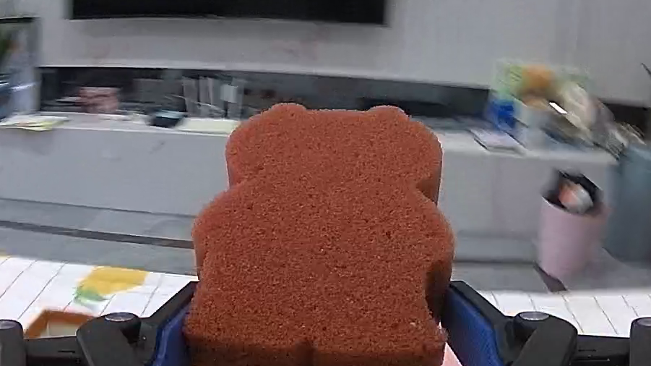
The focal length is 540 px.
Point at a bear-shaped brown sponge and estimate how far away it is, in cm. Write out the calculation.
Pixel: (321, 260)
Edge pixels: (193, 245), (451, 266)
Size in the image = sqrt((451 - 193)^2 + (266 - 245)^2) = 259 px
Real size: about 6.2 cm
Distance from the camera = focal length * real size / size in the image = 540 * 6.2 / 259 = 12.9 cm
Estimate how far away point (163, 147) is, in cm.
174.7
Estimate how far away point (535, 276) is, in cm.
153.0
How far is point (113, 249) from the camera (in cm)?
154.7
